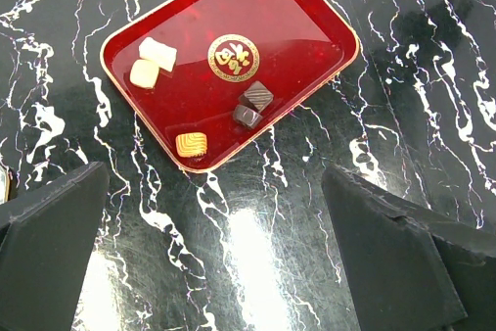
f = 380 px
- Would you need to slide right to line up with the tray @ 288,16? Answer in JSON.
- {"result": true}
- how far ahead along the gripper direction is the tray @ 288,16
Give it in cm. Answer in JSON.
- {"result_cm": 29.0}
